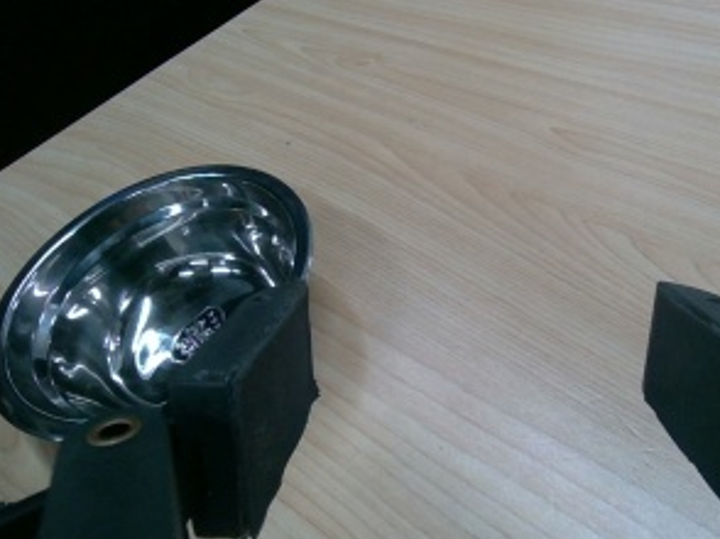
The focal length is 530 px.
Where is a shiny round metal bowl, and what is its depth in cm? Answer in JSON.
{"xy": [128, 290], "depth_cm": 25.2}
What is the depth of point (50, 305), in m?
0.228
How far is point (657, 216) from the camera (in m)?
0.252
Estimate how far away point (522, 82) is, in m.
0.335
